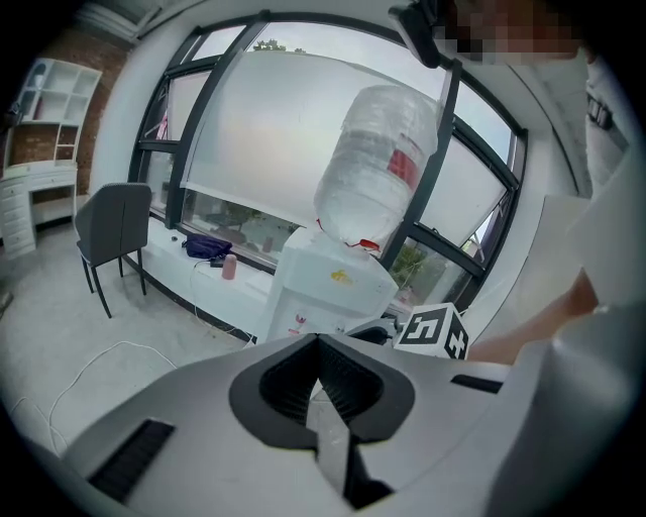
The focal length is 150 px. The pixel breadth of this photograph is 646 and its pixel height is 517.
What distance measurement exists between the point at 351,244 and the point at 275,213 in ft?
2.44

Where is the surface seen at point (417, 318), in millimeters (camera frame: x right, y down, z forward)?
(119, 75, 166)

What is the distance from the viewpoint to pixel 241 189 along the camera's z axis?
0.93 meters

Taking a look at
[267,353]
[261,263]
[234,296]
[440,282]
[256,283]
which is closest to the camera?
[267,353]

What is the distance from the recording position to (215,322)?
2.763 feet

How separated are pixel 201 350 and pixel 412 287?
1608mm

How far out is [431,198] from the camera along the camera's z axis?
93.0 cm

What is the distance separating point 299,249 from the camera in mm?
315

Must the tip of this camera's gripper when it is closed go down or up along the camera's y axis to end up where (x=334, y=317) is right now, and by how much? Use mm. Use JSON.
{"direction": "down", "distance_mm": 113}

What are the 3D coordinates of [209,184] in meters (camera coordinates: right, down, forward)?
(-0.846, -0.563, 0.927)

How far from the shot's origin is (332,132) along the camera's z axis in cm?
78.1

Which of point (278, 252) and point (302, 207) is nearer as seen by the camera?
point (302, 207)

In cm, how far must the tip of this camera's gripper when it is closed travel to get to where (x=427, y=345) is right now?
10.3

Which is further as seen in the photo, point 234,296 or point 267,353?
point 234,296

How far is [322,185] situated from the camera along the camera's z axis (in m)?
0.36

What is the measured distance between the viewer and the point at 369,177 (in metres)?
0.30

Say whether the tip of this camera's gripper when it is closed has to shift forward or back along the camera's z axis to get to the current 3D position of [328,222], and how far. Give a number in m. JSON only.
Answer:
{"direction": "forward", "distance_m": 0.263}

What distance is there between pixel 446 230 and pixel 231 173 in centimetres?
167.8

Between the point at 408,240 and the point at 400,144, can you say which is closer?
the point at 400,144

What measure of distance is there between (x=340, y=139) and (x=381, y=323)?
1.397 ft

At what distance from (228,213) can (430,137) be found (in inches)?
48.09

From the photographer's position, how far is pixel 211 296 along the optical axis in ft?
2.55

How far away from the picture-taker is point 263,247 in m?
1.08

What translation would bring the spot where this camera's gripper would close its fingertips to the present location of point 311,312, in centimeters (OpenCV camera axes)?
(-3.8, 9.7, 30.2)

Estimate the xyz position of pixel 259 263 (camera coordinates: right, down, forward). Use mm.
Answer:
(-434, 28, 1022)

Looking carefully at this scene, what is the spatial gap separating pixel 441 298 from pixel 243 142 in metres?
2.07

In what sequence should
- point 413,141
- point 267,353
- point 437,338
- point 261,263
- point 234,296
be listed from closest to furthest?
point 267,353, point 437,338, point 413,141, point 234,296, point 261,263
